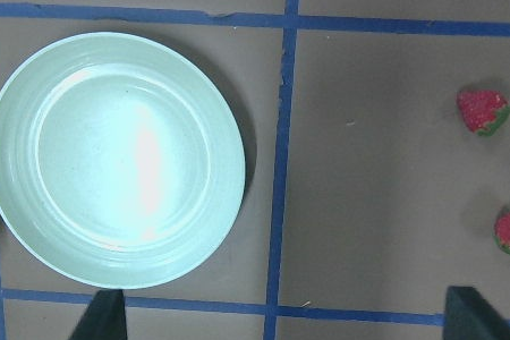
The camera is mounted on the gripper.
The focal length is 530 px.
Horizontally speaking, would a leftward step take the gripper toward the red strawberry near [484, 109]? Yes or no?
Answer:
No.
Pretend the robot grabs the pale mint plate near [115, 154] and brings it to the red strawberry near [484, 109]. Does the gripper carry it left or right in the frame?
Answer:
right
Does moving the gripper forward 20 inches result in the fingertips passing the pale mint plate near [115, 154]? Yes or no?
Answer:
Yes.
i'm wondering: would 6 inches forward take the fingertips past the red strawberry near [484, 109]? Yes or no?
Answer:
No.
